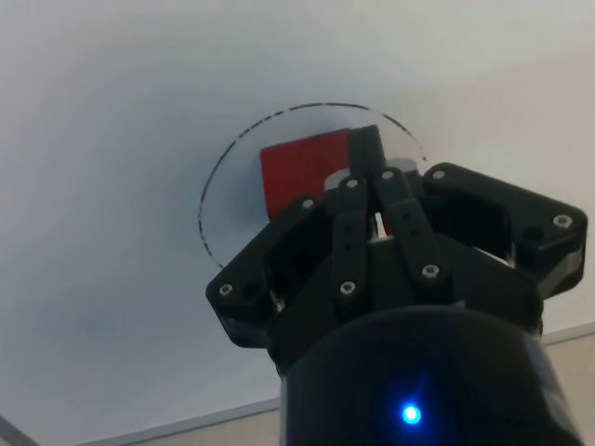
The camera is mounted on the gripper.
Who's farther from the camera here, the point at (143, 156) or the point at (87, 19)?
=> Looks like the point at (143, 156).
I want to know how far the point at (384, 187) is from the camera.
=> About 17.7 centimetres.
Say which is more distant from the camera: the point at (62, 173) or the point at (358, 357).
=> The point at (62, 173) lies farther out.
